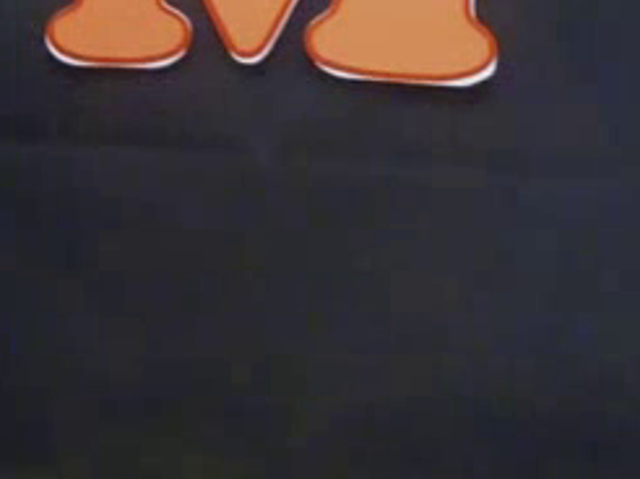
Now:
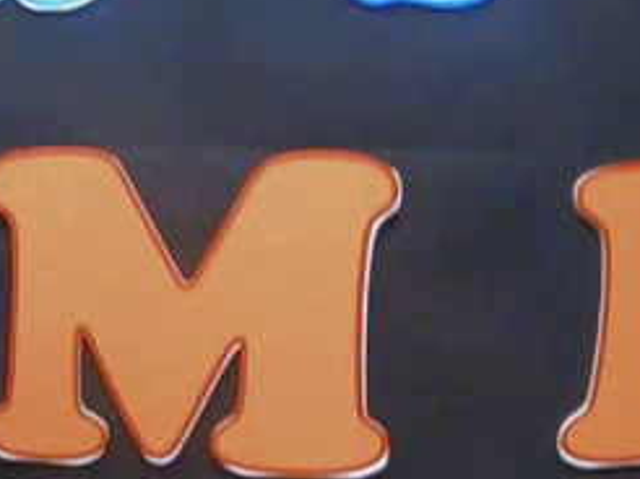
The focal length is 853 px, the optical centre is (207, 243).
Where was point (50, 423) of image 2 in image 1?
[126, 21]
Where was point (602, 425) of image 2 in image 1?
out of view
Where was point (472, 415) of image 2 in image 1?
[579, 37]
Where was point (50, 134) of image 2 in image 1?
out of view
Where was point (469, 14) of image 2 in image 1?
out of view
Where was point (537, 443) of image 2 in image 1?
out of view
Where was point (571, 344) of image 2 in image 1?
out of view
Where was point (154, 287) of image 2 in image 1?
out of view
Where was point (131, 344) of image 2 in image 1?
out of view
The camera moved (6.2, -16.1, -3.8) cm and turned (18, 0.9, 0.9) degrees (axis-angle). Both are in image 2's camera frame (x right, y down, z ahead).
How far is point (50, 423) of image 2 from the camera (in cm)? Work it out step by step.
In image 1: (126, 21)
Lens distortion: too large to triangulate
Depth by eye ≈ 74.2 cm
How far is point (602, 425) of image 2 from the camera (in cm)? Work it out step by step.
In image 1: out of view, so can't triangulate
Depth by eye ≈ 67.6 cm
